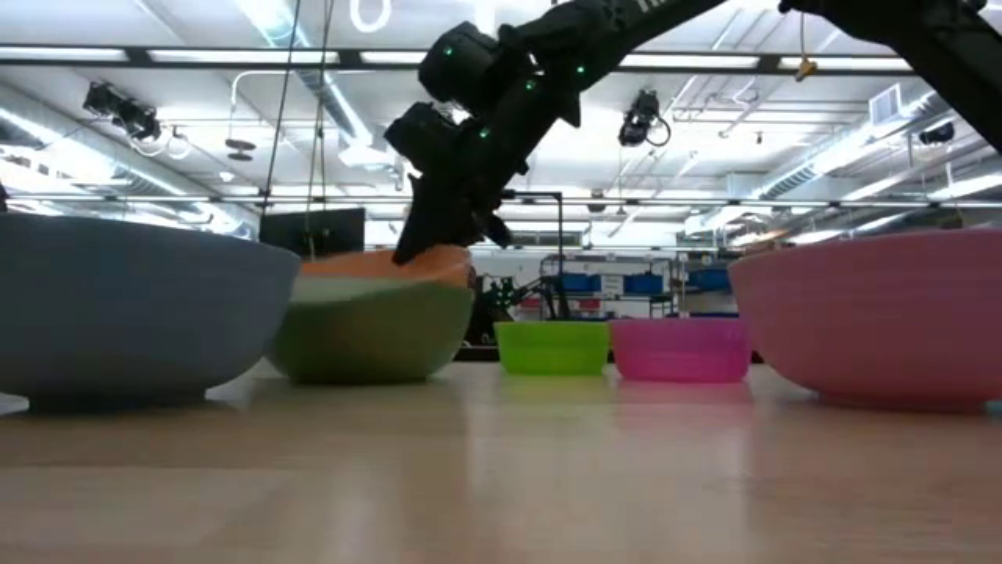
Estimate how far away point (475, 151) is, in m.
0.447
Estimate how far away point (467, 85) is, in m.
0.468
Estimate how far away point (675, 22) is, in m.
0.467
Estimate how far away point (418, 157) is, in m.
0.381
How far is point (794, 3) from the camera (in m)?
0.468
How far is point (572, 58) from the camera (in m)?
0.442
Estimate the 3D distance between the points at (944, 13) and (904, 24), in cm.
2.5
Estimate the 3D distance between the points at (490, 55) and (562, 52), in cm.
6.6
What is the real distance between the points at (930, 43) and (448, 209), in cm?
40.1
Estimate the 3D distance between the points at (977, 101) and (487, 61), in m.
0.391
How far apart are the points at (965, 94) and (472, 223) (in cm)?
41.2
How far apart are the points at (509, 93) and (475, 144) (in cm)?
5.6
